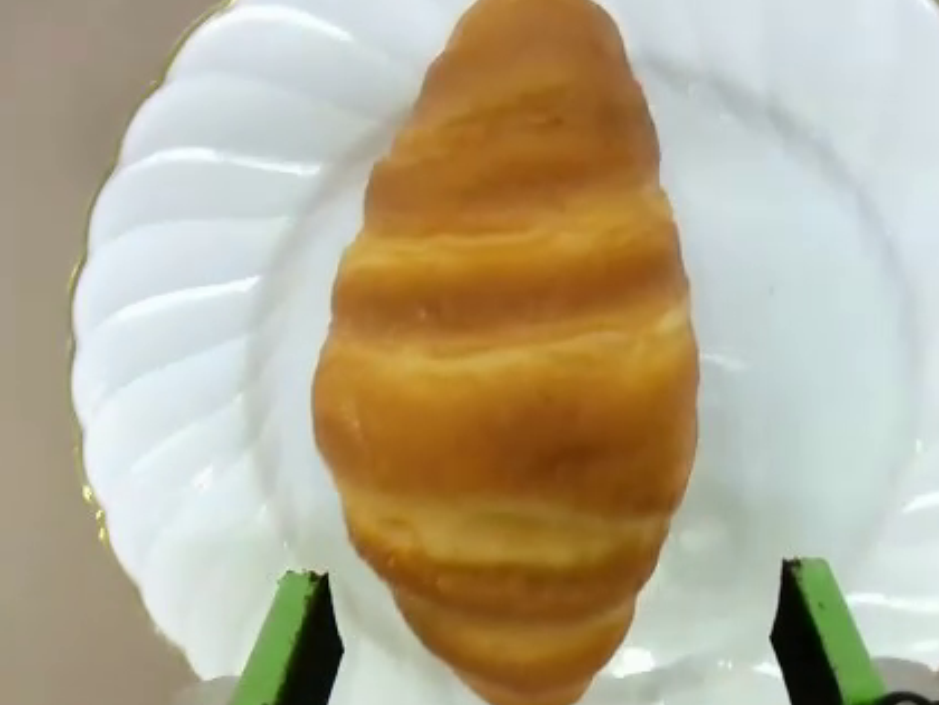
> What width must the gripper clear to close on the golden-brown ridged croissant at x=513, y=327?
The golden-brown ridged croissant at x=513, y=327 is roughly 6 cm across.
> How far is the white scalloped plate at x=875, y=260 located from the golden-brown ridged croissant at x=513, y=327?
The distance from the white scalloped plate at x=875, y=260 to the golden-brown ridged croissant at x=513, y=327 is 8 cm.
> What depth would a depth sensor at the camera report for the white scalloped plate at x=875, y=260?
The z-distance from the camera to the white scalloped plate at x=875, y=260 is 15 cm.
